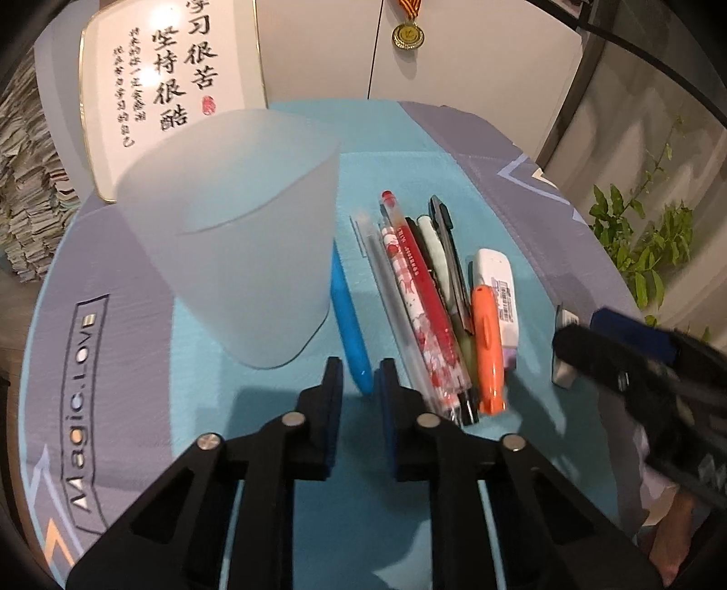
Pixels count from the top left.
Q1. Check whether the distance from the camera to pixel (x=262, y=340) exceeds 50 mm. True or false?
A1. true

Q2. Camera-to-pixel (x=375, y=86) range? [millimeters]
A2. 462 mm

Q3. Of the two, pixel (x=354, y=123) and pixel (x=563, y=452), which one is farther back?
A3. pixel (x=354, y=123)

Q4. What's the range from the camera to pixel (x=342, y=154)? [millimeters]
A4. 238 mm

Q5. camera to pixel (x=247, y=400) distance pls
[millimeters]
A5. 118 mm

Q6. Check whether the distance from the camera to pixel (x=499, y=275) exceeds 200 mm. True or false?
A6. false

